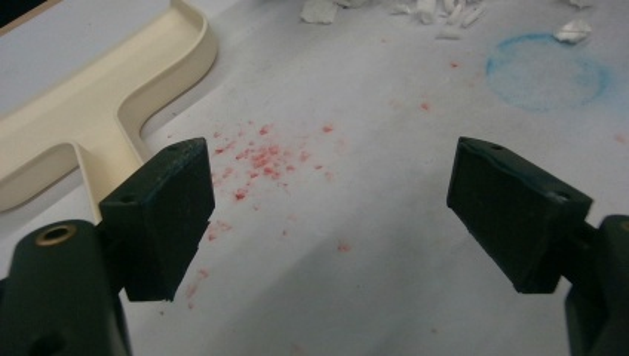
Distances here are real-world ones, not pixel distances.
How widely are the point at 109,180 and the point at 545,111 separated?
200mm

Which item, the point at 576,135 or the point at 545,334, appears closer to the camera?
the point at 545,334

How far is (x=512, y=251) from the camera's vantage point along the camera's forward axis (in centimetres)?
7.7

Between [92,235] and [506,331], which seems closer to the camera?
[92,235]

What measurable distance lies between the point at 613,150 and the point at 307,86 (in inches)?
5.10

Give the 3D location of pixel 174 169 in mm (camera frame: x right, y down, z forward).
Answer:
(-34, -2, 80)

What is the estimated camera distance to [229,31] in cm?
21.5

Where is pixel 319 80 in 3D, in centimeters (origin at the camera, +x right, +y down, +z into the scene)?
(0.4, -5.1, 17.0)

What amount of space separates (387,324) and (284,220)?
0.179 ft

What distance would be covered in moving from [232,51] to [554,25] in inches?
6.84

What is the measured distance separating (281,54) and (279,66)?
11mm

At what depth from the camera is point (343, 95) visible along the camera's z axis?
0.525 ft

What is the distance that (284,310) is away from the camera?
113 millimetres

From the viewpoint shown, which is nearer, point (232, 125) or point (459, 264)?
point (459, 264)

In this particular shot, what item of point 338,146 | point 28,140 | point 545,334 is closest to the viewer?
point 545,334

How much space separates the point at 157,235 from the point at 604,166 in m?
0.145

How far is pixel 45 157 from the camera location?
0.522ft

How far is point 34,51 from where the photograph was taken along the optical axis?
270mm

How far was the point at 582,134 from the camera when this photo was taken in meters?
0.122

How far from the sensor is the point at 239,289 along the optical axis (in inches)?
4.74

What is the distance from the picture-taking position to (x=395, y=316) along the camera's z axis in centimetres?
10.4

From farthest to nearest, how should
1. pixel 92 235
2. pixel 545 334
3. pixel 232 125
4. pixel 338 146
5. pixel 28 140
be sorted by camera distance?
pixel 28 140, pixel 232 125, pixel 338 146, pixel 545 334, pixel 92 235

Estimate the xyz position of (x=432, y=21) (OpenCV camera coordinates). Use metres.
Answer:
(0.065, -0.084, 0.173)
